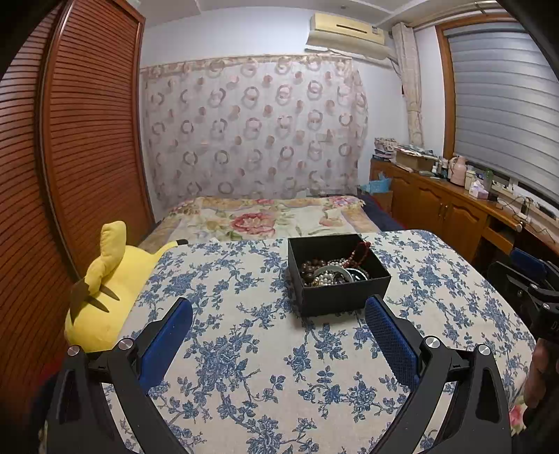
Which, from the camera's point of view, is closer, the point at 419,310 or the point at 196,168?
the point at 419,310

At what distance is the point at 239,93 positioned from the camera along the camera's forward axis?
1.696 m

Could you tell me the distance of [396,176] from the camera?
1.767m

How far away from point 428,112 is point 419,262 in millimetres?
2118

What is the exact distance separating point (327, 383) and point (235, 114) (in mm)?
2148

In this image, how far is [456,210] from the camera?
3.613 ft

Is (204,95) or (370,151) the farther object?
(370,151)

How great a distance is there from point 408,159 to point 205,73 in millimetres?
2062

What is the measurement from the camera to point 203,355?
223 mm

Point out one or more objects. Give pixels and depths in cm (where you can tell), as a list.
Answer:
- slatted wardrobe (80, 140)
- black open-top box (344, 295): 26.6 cm
- floral cover (265, 220): 124.6 cm
- floral-cloth table (244, 349): 23.5 cm
- yellow plush toy (104, 290): 41.3 cm

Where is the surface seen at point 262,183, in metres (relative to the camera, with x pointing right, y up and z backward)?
(-0.168, 0.557, -2.158)

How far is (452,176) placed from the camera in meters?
1.276

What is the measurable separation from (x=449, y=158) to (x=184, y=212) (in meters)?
2.268

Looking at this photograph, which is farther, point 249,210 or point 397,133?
point 397,133

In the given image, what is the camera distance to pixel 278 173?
212.8 cm

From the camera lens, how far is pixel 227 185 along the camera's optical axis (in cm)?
211.5

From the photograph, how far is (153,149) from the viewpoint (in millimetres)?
1798

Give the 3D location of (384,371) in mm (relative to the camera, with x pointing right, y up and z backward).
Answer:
(124, -156, -194)
